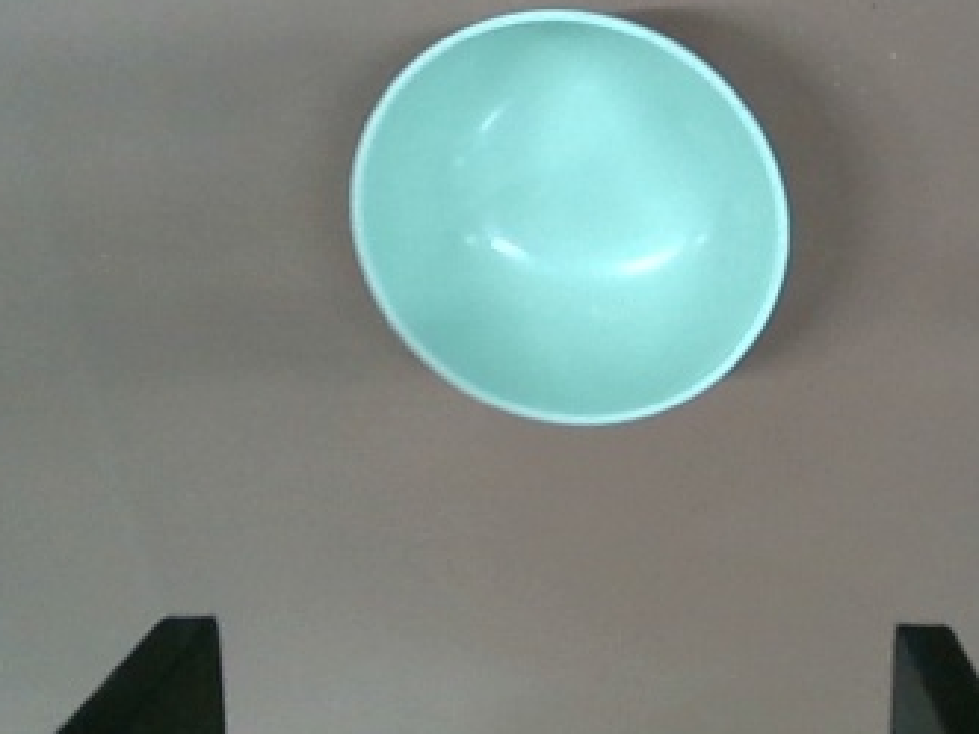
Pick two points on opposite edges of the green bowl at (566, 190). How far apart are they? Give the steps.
Actual size ≈ 13.6 cm
Edges: (353, 217), (788, 217)
Size in the image = 788 − 353 = 435 px
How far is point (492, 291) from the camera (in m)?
0.401
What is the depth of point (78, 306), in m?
0.452
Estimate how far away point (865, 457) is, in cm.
42.9
